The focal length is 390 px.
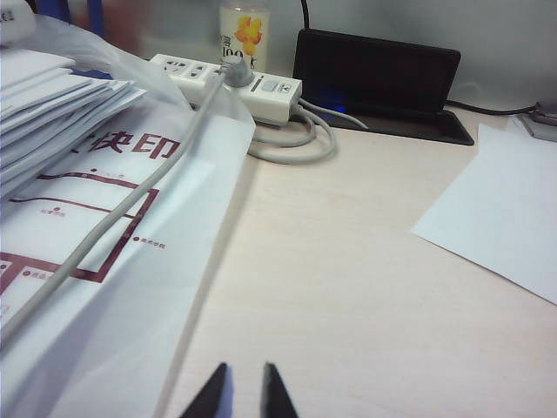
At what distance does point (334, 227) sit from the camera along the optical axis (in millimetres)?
343

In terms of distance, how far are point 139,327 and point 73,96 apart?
0.635ft

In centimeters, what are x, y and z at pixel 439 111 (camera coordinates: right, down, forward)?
(22.9, -14.8, 59.0)

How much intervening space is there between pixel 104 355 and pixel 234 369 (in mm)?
71

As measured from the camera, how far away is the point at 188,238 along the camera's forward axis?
11.18 inches

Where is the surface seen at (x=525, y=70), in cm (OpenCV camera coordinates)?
(35.8, -21.0, 59.4)

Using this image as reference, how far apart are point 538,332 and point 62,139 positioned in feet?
1.236

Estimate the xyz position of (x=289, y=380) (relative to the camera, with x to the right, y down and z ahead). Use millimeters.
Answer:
(2, 97, 227)

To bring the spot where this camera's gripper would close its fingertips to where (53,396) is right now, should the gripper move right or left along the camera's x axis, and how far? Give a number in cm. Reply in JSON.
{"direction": "left", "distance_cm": 10.4}

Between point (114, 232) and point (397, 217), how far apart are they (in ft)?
0.790

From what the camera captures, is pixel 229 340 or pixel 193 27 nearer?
pixel 229 340

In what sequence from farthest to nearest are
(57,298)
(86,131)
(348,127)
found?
1. (348,127)
2. (86,131)
3. (57,298)

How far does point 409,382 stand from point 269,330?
8.9 centimetres

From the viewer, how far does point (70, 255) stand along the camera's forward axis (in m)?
0.243

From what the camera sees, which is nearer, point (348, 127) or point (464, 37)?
point (348, 127)

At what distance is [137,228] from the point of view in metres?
0.273

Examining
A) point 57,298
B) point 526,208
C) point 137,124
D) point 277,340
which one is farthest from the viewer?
point 526,208

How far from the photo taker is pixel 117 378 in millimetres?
207

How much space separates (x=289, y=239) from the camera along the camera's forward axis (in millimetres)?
325

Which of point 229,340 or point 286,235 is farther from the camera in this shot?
point 286,235

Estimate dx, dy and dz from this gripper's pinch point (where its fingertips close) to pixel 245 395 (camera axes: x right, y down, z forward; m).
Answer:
(-0.013, 0.064, 0.122)

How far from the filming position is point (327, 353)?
24.4 centimetres

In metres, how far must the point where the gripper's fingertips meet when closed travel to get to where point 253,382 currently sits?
0.142

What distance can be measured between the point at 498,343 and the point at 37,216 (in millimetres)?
319

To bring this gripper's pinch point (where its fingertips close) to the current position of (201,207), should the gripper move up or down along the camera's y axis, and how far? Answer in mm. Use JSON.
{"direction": "up", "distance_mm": 40}

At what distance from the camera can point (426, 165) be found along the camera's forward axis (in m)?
0.455

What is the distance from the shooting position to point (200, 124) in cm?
38.6
